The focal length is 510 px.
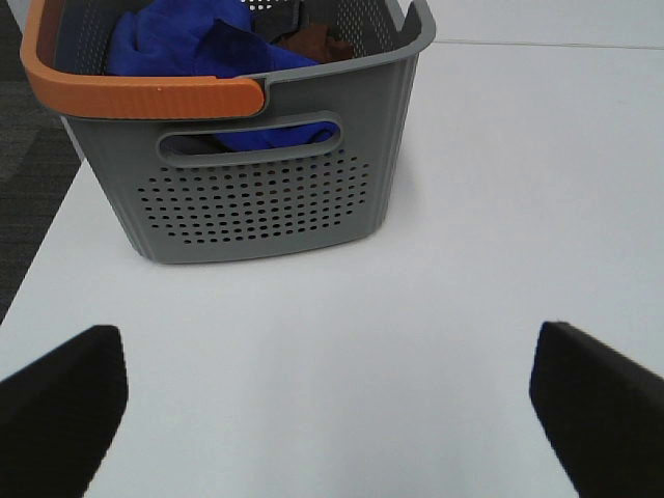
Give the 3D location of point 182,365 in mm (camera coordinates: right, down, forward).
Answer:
(-111, 105, 388)

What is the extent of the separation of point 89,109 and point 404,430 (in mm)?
290

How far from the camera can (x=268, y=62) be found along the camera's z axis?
1.576 ft

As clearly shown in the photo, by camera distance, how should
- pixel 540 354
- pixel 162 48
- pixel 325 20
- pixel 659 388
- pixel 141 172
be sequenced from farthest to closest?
pixel 325 20
pixel 162 48
pixel 141 172
pixel 540 354
pixel 659 388

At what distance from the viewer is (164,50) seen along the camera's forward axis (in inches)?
18.37

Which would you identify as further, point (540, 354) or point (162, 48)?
point (162, 48)

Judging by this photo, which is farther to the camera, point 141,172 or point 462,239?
point 462,239

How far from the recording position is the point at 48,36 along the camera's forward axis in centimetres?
33.4

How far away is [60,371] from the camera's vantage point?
93 mm

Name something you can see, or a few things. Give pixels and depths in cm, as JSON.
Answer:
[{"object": "orange handle", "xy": [136, 99], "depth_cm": 29.6}, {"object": "brown cloth", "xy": [312, 44], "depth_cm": 57.6}, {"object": "grey perforated basket", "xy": [260, 202], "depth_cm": 39.3}, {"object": "royal-blue towel", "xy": [188, 47], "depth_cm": 50.1}]

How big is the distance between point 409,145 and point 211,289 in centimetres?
26.6

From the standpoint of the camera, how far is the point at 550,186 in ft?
1.702

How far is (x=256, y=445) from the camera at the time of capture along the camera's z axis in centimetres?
35.1

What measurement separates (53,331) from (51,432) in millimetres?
361

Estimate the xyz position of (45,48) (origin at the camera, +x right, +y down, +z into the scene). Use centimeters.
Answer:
(-17.9, -11.2, 32.6)

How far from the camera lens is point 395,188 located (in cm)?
51.5

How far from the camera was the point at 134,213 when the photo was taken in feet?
1.271

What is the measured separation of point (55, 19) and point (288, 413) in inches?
12.50
